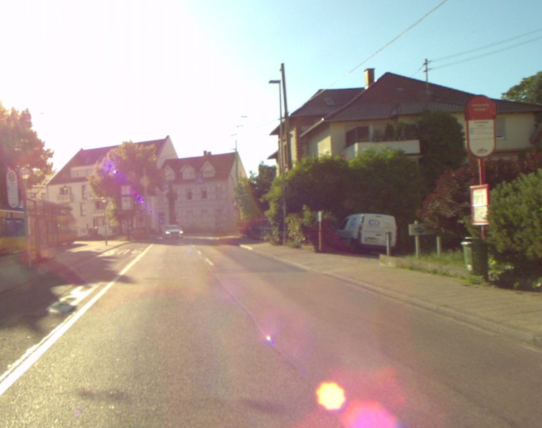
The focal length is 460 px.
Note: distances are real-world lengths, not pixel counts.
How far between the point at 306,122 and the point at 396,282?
24.4m

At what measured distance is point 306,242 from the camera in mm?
21989

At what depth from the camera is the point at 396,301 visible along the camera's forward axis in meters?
9.45

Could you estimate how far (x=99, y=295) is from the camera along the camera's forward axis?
395 inches

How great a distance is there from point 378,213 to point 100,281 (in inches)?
631

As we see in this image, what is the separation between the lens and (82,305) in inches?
355

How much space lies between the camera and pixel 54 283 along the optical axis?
12.4 meters

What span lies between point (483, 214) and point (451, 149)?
1917cm

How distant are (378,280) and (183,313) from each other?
551 cm

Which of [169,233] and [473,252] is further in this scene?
[169,233]

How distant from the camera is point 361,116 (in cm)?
2998

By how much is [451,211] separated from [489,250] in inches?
126

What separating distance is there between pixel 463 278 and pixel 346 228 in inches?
460

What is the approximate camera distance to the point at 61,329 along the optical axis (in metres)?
6.81

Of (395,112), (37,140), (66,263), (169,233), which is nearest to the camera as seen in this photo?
(66,263)

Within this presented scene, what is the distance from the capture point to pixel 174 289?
36.5 feet

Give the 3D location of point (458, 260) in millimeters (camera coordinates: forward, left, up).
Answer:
(13229, -4648, -1242)

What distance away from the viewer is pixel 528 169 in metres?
13.3

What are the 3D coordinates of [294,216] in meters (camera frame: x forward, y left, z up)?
(23.19, -0.92, -0.12)

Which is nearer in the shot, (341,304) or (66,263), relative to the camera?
(341,304)

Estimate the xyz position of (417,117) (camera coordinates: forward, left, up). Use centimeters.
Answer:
(3043, -832, 575)

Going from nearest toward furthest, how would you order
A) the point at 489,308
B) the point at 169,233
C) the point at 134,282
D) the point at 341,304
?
the point at 489,308 → the point at 341,304 → the point at 134,282 → the point at 169,233

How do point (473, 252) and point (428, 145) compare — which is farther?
point (428, 145)
